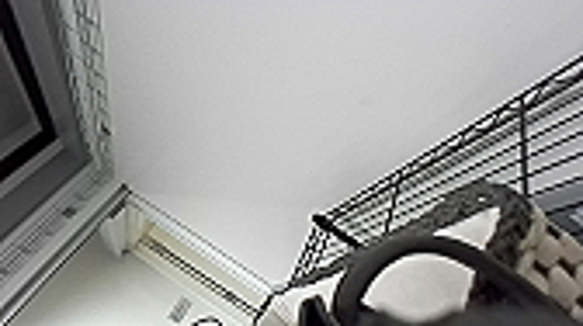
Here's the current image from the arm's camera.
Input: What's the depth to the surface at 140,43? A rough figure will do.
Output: 30 inches
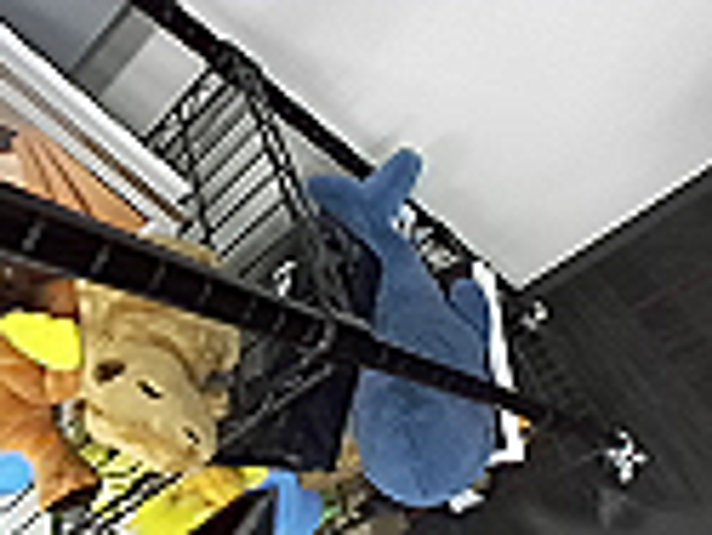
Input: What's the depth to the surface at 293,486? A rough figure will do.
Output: 29 inches
